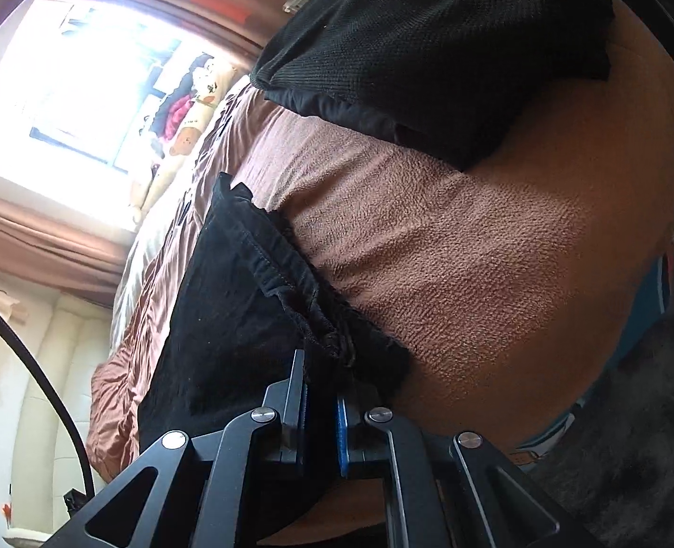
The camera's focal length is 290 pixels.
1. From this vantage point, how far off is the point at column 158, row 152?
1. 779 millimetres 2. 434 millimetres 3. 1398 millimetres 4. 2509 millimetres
3. 1398 millimetres
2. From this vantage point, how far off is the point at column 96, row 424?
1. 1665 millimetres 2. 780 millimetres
2. 780 millimetres
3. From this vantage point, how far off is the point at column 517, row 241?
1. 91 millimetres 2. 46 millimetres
1. 91 millimetres
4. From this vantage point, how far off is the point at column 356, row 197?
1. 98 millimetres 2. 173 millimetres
2. 173 millimetres
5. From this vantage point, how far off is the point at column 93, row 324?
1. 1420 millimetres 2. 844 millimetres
1. 1420 millimetres
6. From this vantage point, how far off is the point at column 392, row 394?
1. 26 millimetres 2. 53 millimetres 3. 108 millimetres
3. 108 millimetres
